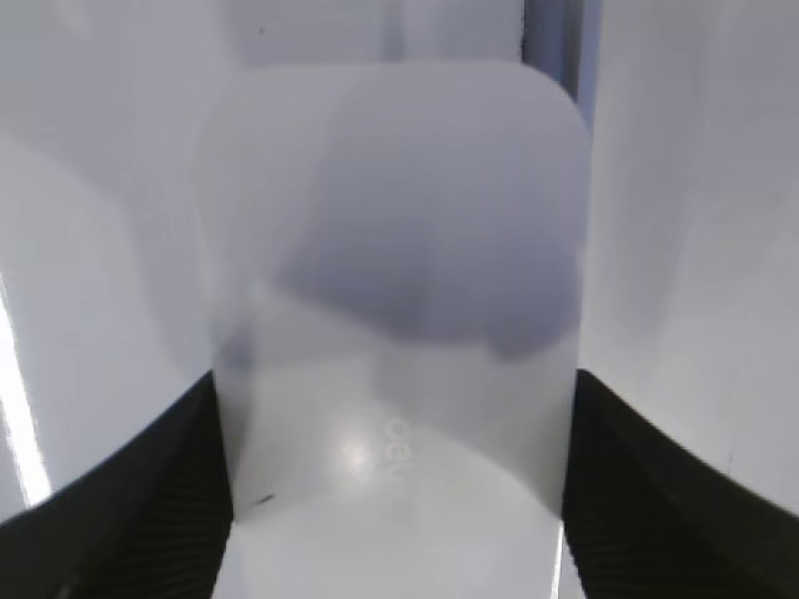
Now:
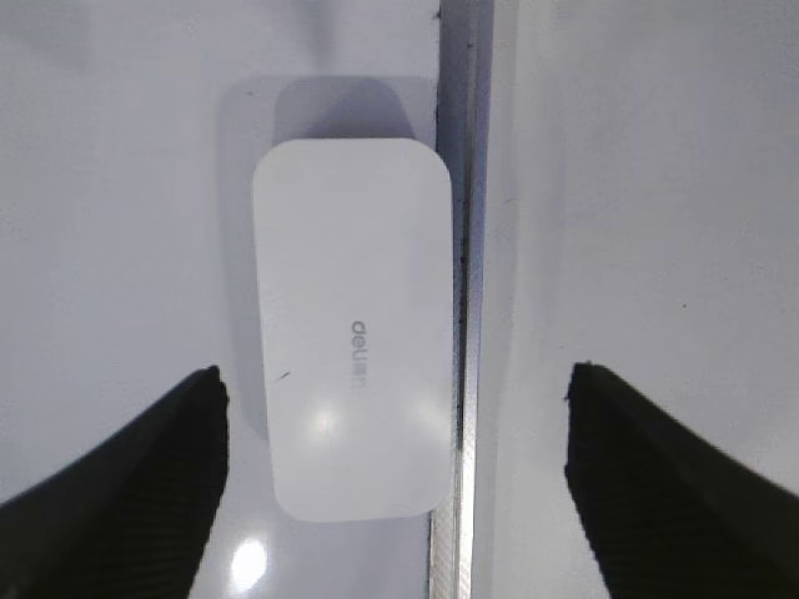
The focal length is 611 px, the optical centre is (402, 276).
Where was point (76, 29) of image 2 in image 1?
out of view
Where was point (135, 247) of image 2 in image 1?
[102, 236]
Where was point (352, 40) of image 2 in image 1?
out of view
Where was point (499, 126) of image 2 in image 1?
[615, 36]
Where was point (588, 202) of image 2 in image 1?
[739, 144]
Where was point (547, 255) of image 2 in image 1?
[674, 221]
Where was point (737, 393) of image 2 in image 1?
out of view
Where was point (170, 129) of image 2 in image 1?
[129, 65]
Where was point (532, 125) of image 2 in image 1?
[664, 32]
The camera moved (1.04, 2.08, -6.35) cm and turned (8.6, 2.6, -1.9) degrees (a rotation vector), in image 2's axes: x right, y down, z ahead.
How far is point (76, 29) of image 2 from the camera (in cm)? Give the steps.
In image 1: out of view, so can't triangulate
Depth ≈ 19.9 cm
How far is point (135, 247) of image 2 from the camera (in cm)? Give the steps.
In image 1: (102, 236)
Lens distortion: small
With the camera's turn undone = (102, 236) rotated by (-8.6, -2.6, 1.9) degrees = (67, 317)
Parallax in y = 317 − 247 = 70 px
Pixels from centre = 317 − 276 = 41 px
Depth = (focal length × move down − pixels from centre × move ahead) / parallax = (611 × 2.08 − 41 × (-6.35)) / 70 = (1270.88 − (-260.35)) / 70 = 1531.23 / 70 = 21.9 cm
